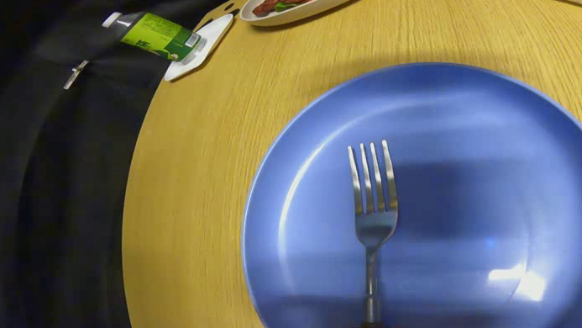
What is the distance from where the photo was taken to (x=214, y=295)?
0.211 metres

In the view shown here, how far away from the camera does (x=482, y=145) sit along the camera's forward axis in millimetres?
120

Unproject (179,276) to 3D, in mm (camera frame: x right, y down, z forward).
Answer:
(-125, 120, 251)

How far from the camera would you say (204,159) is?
273 mm

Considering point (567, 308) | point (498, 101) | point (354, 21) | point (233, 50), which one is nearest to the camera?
point (567, 308)

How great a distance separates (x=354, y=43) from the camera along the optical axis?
8.40 inches

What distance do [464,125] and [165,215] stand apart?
0.305 m

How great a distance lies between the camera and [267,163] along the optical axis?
0.166 meters

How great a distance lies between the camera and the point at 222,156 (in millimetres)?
255

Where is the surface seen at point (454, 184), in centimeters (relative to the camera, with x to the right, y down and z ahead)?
(8.3, 0.9, 12.3)

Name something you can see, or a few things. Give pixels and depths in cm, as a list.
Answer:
- fork (374, 203): 14.3 cm
- counter (201, 190): 26.0 cm
- blue plate (545, 166): 9.6 cm

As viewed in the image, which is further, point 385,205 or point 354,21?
point 354,21

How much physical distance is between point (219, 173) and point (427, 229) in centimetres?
18.7

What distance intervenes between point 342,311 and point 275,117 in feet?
0.572

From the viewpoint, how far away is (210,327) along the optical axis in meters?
0.206

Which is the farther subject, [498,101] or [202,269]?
[202,269]

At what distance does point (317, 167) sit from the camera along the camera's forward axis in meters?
0.169

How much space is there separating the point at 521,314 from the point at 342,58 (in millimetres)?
238
